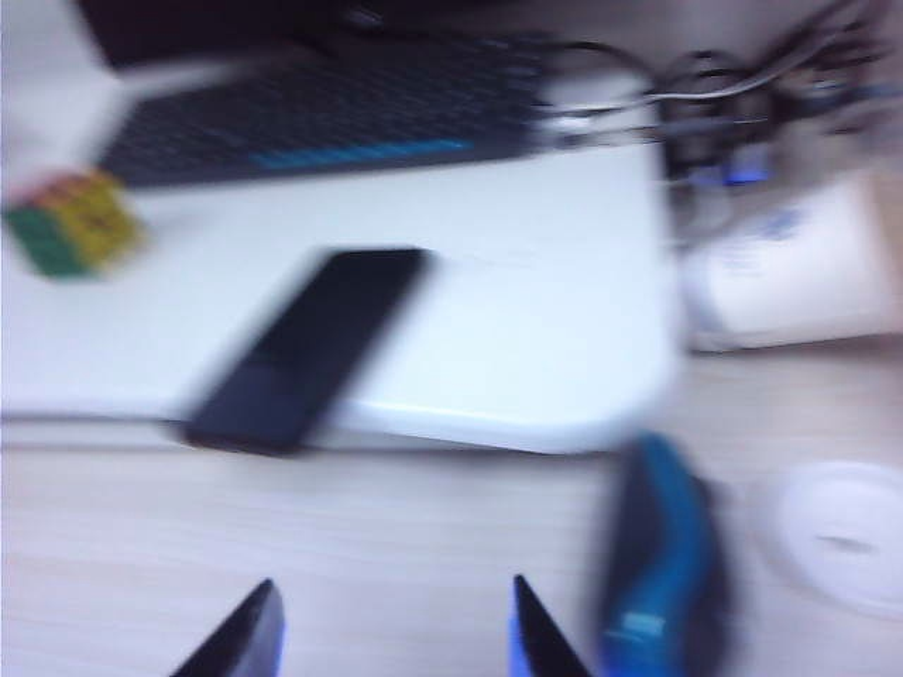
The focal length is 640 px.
Query: Is the gripper's aim off the phone by no more than 5 centimeters? Answer yes or no.
Result: no
Query: What's the sideways correction so the jaws line up with the white cup?
Result: right by 16 centimeters
Query: How far does the arm still need to advance before the fingertips are even with the white round lid?
Result: 12 centimeters
Query: How far should I advance the hand so its fingertips are level with the phone?
Result: 18 centimeters
Query: Tool tip moves 30 centimeters along its heading. Still short of the white cup afterwards? Answer yes or no.
Result: no
Query: Give the lateral move that would center the gripper on the white round lid.
Result: right by 15 centimeters
